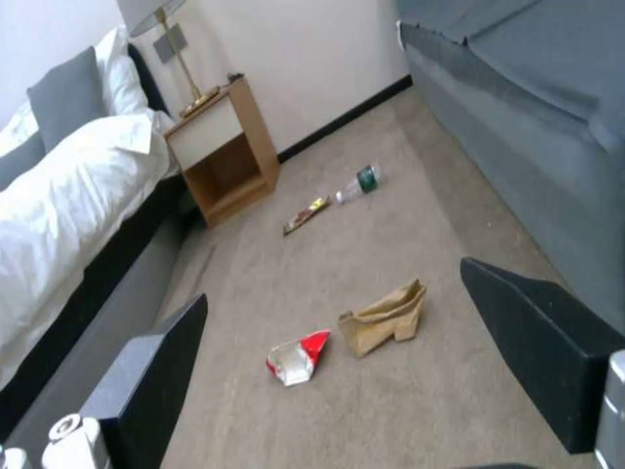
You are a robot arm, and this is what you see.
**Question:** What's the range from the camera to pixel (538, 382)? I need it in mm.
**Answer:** 89 millimeters

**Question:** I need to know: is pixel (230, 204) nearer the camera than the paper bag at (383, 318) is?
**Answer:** No

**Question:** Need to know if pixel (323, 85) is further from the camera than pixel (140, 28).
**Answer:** Yes

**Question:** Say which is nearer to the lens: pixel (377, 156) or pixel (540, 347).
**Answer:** Pixel (540, 347)

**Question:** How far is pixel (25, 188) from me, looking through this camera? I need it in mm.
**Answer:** 976 millimeters

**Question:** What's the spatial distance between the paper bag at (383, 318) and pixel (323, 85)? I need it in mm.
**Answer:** 1312 millimeters

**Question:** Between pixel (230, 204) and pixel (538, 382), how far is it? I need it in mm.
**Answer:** 1680 millimeters

